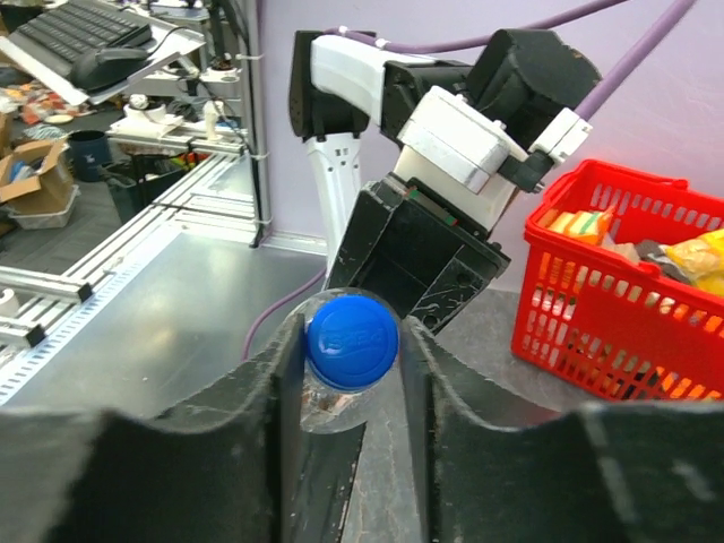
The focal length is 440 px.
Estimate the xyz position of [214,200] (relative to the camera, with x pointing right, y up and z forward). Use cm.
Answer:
(-34.9, 17.3, 105.8)

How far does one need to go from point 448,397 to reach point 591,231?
0.603 meters

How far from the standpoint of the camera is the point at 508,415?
69 millimetres

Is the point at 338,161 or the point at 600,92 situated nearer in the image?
the point at 600,92

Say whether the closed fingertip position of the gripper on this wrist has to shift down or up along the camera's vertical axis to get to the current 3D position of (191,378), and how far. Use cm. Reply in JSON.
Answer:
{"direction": "down", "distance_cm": 13.2}

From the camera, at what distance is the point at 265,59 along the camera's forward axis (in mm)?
754

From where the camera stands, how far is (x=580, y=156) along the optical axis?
0.754 metres

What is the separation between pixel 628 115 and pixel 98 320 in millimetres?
913

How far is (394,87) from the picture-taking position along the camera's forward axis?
323 mm

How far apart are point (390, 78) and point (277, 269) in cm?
56.2

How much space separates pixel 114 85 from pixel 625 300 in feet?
2.285

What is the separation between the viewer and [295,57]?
0.498m

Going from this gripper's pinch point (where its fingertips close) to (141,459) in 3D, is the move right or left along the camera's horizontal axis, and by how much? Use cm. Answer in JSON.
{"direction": "left", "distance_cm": 1.8}

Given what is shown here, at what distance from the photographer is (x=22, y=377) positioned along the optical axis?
2.000 feet

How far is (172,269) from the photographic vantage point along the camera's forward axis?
2.722 feet

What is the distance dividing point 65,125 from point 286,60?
3344mm

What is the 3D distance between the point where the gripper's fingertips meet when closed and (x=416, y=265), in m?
0.106

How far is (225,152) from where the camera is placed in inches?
50.31

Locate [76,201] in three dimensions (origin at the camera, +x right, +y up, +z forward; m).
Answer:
(-1.657, 0.415, 2.563)

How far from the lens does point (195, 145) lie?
50.68 inches

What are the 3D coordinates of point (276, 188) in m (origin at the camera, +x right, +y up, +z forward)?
(-0.168, 0.170, 0.889)

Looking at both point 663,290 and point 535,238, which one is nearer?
point 663,290

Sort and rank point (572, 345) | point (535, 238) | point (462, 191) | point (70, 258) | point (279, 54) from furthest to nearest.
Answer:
1. point (70, 258)
2. point (279, 54)
3. point (572, 345)
4. point (535, 238)
5. point (462, 191)

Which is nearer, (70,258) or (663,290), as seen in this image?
(663,290)

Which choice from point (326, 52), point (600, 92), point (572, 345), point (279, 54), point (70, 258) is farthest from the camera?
point (70, 258)

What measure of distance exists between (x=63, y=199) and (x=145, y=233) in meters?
1.892

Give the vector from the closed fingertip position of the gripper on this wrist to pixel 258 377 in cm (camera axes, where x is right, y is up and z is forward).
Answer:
(-1.9, -0.4, -5.6)
